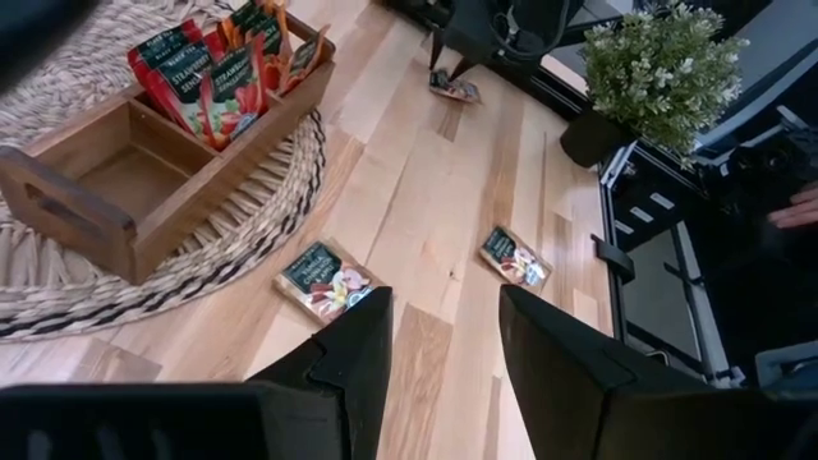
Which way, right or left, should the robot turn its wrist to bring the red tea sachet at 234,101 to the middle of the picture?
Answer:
left
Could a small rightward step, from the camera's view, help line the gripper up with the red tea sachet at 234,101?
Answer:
no
